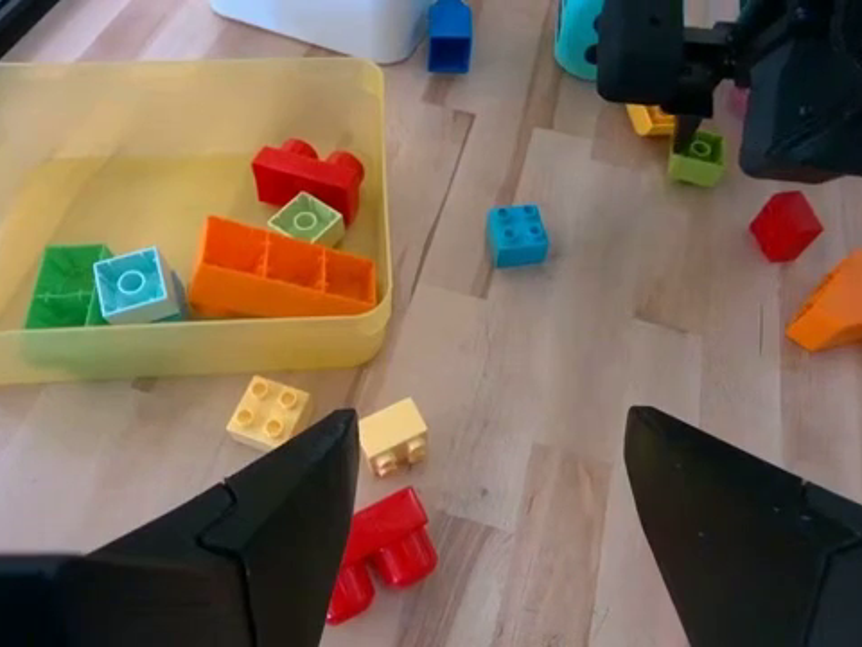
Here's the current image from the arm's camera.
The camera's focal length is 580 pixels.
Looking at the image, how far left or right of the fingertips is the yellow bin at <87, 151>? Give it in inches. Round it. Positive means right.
-10
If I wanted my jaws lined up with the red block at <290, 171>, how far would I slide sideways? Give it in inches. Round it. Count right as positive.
-4
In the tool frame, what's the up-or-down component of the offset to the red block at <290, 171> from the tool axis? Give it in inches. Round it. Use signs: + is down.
-1
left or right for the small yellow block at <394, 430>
left
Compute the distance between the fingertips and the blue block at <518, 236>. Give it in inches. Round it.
10
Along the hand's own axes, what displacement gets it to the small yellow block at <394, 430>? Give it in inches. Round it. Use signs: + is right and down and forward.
(-1, 3, 6)
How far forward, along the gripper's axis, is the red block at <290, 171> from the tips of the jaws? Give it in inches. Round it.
10
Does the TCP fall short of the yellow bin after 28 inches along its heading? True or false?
false
